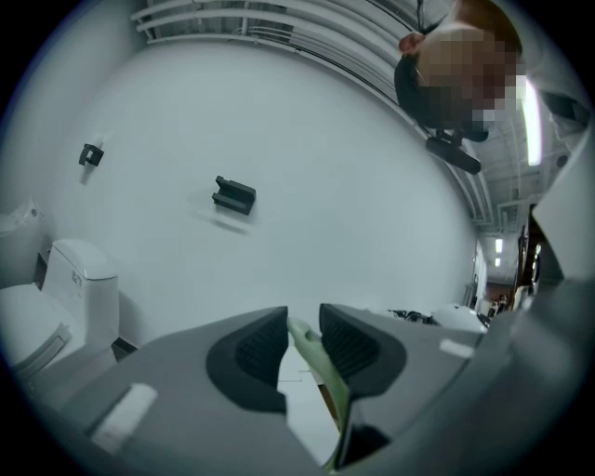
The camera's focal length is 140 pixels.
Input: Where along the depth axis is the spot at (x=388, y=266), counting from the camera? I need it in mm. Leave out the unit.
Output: 872
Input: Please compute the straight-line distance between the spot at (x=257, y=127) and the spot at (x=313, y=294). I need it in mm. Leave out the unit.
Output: 966
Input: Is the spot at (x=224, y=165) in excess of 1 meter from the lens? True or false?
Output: false
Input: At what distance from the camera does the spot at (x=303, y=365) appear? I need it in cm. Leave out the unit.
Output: 46.2
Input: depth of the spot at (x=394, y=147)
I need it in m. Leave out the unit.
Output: 0.986
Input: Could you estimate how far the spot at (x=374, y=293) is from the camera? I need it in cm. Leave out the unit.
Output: 82.8
